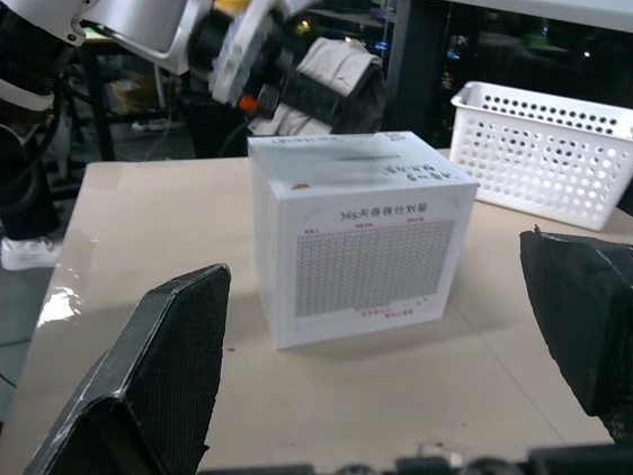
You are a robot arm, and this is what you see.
Prompt: What's the z-distance of the spot at pixel [246, 363] from the camera?
Response: 37.0 centimeters.

Prompt: If I drew a straight line from the spot at pixel [588, 167] to the spot at pixel [294, 280], how long would it be?
Response: 42.1 centimeters.

Prompt: What's the distance to the spot at pixel [294, 280] from the camera position?
Response: 34.1 centimeters.

Prompt: Please report the distance between the lens and the spot at pixel [594, 206].
Response: 55.2 centimeters.

